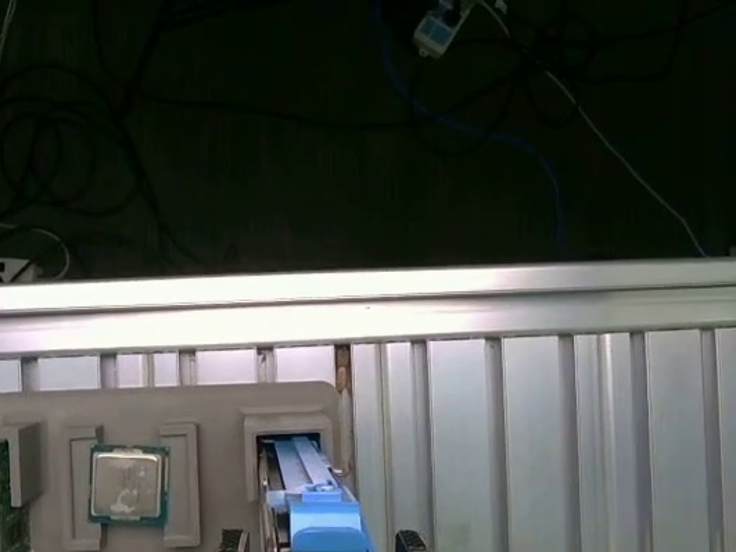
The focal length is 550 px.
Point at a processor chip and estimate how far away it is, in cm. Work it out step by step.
Position in the image: (128, 491)
Endpoints: (127, 521), (129, 447)
Apparent size = sqrt((129 - 127)**2 + (521 - 447)**2) = 74 px
Actual size ~ 3.5 cm
Distance from the camera = focal length * actual size / apparent size = 550 * 3.5 / 74 = 26.0 cm
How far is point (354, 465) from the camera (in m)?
0.283
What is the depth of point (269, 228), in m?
1.100
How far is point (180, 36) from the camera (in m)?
1.087
